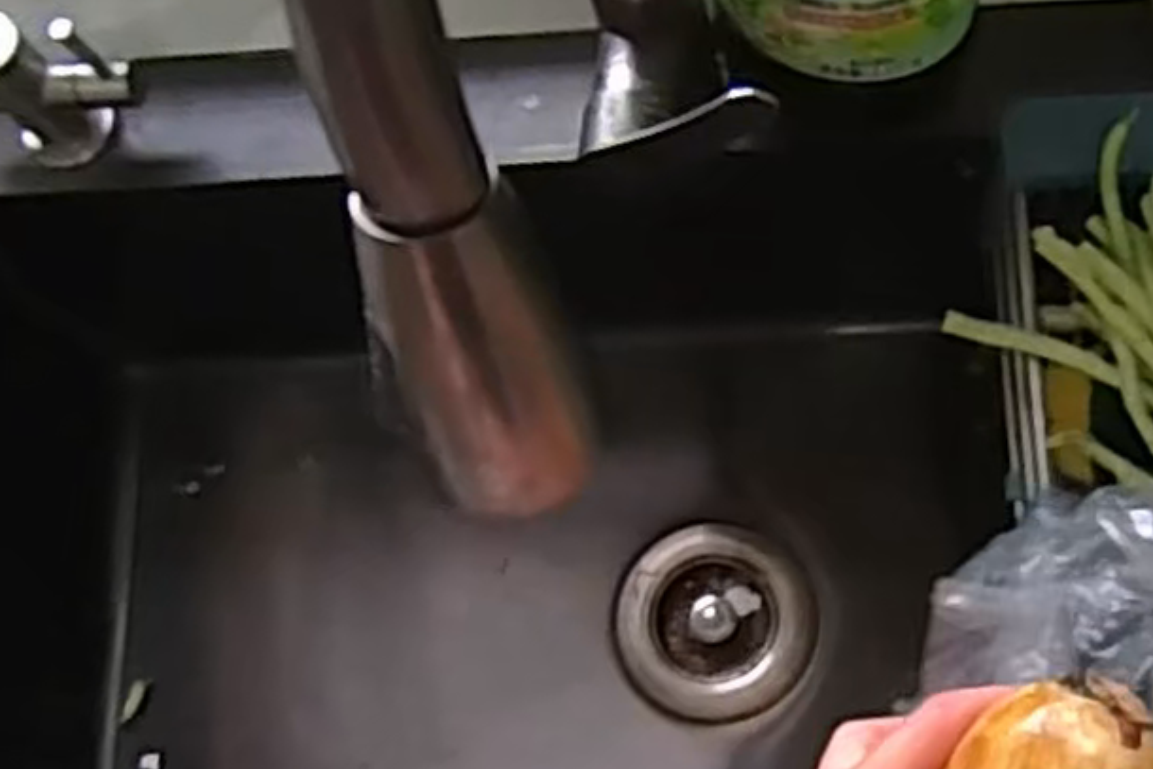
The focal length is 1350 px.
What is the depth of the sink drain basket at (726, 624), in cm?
76.4
